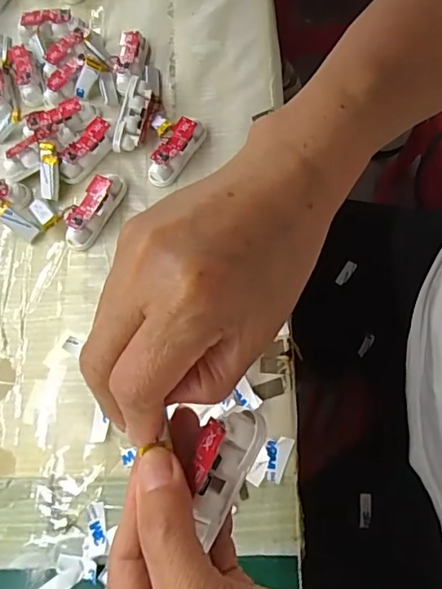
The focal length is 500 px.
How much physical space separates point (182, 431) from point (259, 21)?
1.180 ft

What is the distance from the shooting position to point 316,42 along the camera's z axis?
121.2cm

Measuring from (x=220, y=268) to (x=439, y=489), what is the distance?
318 millimetres

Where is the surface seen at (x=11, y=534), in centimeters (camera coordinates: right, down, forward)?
(-12.4, 13.9, 33.1)

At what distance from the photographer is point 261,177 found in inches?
8.08

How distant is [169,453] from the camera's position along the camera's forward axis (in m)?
0.221

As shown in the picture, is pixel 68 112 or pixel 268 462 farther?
pixel 68 112

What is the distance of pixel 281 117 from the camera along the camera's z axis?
0.746 ft

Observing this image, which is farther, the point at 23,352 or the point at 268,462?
the point at 23,352

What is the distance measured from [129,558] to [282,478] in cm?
12.5

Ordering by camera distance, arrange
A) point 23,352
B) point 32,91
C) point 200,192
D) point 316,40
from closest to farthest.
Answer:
point 200,192, point 23,352, point 32,91, point 316,40

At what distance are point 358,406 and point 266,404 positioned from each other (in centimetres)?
34.7

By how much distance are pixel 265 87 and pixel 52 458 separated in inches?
12.28

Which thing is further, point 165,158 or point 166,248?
point 165,158

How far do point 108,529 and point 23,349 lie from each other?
0.421 feet

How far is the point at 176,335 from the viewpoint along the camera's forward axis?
0.177 meters

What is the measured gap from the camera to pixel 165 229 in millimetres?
183

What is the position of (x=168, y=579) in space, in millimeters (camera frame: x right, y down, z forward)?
(-17, 97, 193)

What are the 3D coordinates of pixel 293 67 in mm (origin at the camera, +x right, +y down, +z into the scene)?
(181, -573, 1188)

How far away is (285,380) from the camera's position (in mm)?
334

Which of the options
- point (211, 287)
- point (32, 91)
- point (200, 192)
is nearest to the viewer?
point (211, 287)

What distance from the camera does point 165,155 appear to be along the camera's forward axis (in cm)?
37.1

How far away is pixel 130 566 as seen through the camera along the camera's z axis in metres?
0.215
